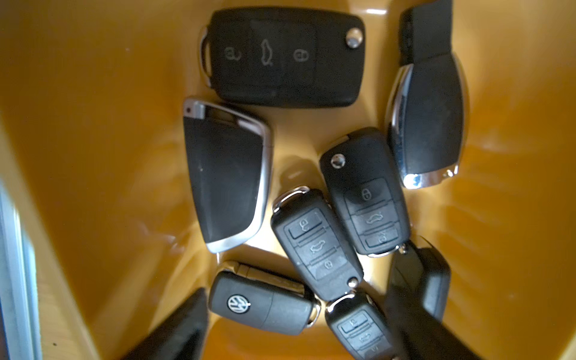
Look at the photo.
depth from camera for the round logo
[millimeters] Roughly is fine. Number only.
=> 122
Lateral offset, tool tip to the long black car key at (286, 55)? [millimeters] Roughly is fine. Number only. Use signs: + is right.
=> -3
What's the approach distance from the fingertips to the long black car key at (286, 55)? [millimeters] Roughly is fine. Number only.
=> 33
